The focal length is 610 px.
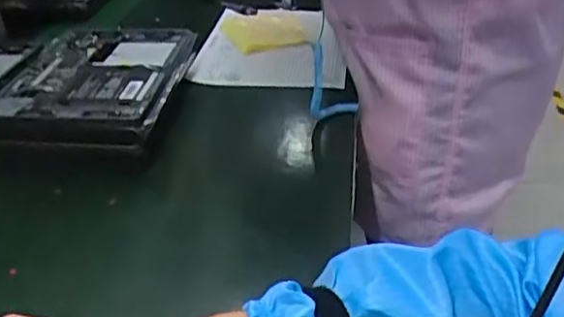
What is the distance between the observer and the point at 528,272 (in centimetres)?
35.4

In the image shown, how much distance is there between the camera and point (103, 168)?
1.884 feet

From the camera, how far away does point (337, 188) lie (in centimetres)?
64.2

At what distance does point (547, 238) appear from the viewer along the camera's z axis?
1.213ft

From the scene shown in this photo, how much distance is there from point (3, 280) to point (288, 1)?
22.37 inches

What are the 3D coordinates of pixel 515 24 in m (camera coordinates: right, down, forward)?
(0.250, -0.143, 0.661)

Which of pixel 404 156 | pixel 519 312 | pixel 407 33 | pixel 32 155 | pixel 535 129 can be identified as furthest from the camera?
pixel 535 129

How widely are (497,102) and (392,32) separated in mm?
160

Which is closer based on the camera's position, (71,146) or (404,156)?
(71,146)

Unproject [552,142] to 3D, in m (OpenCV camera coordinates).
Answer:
(0.361, -0.021, 0.819)

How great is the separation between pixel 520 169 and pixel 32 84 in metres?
0.598

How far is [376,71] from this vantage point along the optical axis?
647mm

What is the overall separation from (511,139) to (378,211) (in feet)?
0.613

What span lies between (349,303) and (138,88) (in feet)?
1.174

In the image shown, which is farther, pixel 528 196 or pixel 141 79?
pixel 528 196

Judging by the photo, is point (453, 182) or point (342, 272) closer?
point (342, 272)

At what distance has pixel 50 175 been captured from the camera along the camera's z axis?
1.857ft

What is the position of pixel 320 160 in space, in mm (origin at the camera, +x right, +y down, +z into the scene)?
(39, 2, 629)

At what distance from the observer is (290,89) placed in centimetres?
74.3

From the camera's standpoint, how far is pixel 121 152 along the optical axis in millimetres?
573

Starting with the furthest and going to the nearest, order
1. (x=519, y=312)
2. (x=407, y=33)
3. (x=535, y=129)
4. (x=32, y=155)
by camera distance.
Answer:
(x=535, y=129)
(x=407, y=33)
(x=32, y=155)
(x=519, y=312)

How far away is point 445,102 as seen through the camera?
0.685 m

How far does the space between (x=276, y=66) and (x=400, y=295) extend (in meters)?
0.468
